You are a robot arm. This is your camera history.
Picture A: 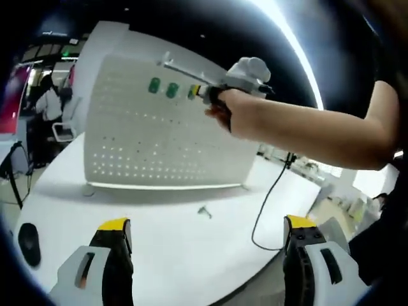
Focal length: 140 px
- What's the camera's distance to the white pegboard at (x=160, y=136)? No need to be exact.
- It's roughly 375 mm from the lens.
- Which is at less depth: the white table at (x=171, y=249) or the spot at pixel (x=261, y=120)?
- The spot at pixel (x=261, y=120) is the nearer one.
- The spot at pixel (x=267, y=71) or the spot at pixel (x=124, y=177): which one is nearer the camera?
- The spot at pixel (x=267, y=71).
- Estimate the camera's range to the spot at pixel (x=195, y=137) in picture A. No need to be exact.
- Looks like 441 mm.
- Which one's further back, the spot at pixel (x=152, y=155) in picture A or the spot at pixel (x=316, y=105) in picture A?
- It's the spot at pixel (x=316, y=105) in picture A.
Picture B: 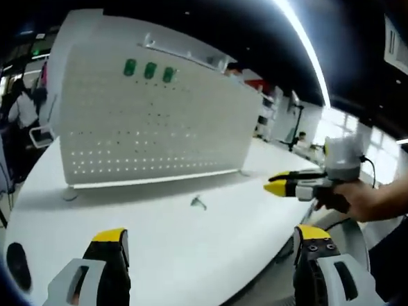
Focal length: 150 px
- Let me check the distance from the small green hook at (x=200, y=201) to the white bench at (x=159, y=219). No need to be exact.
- approx 139 mm
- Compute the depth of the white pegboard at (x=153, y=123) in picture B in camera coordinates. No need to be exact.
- Looks like 372 mm.
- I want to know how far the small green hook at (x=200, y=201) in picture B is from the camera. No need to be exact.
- 402 mm from the camera.
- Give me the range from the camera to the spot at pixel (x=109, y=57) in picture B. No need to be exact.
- I'd estimate 233 mm.
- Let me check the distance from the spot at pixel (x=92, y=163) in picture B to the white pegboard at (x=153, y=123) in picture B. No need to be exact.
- 200 mm
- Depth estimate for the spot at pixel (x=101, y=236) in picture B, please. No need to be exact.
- 76 mm, roughly.
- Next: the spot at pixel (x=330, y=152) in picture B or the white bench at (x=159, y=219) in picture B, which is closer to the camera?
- The spot at pixel (x=330, y=152) in picture B.
